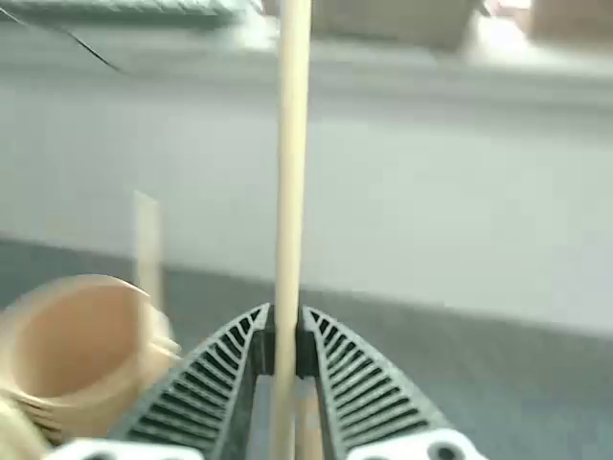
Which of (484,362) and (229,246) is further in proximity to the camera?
(229,246)

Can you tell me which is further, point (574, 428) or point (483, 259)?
point (483, 259)

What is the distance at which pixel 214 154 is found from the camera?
49.3 centimetres

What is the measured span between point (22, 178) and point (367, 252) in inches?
18.26

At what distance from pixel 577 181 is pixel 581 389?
0.650 feet

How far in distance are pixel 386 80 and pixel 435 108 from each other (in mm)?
55

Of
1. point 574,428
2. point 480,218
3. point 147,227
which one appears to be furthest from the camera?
point 147,227

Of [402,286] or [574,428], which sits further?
[402,286]

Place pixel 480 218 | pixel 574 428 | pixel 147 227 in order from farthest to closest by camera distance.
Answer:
pixel 147 227
pixel 480 218
pixel 574 428

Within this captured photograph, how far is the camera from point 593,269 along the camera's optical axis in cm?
46.8

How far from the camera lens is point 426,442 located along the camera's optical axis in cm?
7.4

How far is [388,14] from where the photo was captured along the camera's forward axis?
1.199ft

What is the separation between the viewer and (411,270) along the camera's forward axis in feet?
1.673

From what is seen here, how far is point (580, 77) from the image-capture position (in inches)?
15.26

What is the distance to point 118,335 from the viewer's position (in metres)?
0.253

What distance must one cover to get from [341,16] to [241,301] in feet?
1.053

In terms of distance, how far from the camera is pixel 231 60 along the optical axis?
0.424 m

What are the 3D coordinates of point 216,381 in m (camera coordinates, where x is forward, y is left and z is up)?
(0.095, 0.022, -0.033)

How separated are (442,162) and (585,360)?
0.244m

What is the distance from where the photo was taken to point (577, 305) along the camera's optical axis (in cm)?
48.6

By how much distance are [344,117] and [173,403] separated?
0.382 meters

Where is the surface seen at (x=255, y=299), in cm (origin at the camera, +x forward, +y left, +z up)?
(51.3, 7.4, -8.2)

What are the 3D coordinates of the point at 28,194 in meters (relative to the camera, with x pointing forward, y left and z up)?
(0.585, 0.391, 0.049)
